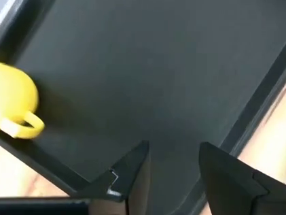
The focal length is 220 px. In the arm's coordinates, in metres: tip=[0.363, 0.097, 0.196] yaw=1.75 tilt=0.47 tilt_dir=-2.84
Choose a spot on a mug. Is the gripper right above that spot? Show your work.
Mug: at (9, 93)
Where the gripper would land: (171, 143)
Offset right in the picture ≈ -0.189 m
Offset up in the picture ≈ 0.059 m
Picture right, in the arm's axes = (cos(yaw), sin(yaw)) = (cos(1.75), sin(1.75)) = (-0.178, 0.984)
Picture up, in the arm's axes = (-sin(yaw), cos(yaw)) = (-0.984, -0.178)
Move = offset right × picture right + offset up × picture up = -0.189 × (-0.178, 0.984) + 0.059 × (-0.984, -0.178) = (-0.024, -0.196) m
Target = tip + move = (0.363, 0.097) + (-0.024, -0.196) = (0.339, -0.099) m
Length of the move = √((-0.024)² + (-0.196)²) = 0.197 m
Lined up (within 0.02 m)? 0.197 ≥ 0.02, so no
